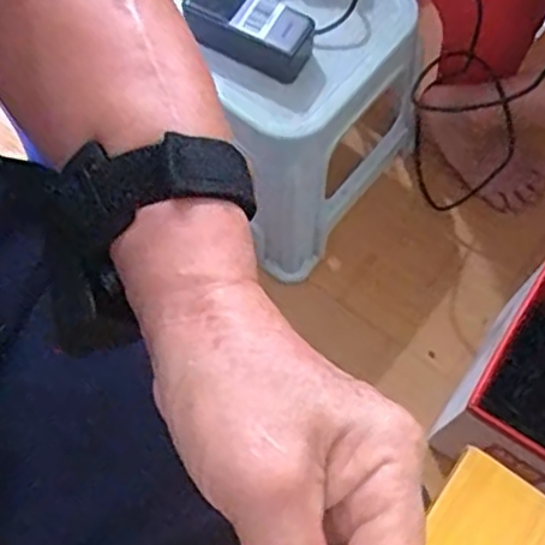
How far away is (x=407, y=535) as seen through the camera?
227 millimetres

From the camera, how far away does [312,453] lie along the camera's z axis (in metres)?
0.229

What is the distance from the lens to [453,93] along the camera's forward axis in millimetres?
1054

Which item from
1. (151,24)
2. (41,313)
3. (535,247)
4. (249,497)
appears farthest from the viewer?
(535,247)

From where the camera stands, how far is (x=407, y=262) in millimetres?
1083

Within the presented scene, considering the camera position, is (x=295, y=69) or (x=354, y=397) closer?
(x=354, y=397)

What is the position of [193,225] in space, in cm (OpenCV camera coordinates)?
(-2.7, -1.6, 26.1)

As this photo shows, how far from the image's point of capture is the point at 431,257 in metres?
1.078

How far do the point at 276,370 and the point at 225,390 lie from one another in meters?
0.017

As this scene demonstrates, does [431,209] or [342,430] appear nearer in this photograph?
[342,430]

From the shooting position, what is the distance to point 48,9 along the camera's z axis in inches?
11.07

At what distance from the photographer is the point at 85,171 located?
0.277m

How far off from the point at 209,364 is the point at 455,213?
0.884 metres

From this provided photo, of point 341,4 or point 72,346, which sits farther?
point 341,4

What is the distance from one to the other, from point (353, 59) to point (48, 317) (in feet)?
1.851

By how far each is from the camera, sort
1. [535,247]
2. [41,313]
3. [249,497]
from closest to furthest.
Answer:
[249,497], [41,313], [535,247]

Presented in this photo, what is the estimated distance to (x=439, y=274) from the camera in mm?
1072

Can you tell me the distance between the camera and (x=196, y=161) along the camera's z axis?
270mm

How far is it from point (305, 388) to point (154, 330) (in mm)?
57

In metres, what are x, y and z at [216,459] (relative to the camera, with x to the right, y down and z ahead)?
(-0.017, 0.055, 0.226)

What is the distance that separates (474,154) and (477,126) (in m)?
0.039

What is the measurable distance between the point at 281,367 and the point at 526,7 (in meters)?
0.882

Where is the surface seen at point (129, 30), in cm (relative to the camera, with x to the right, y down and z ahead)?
(-5.4, -9.1, 28.5)
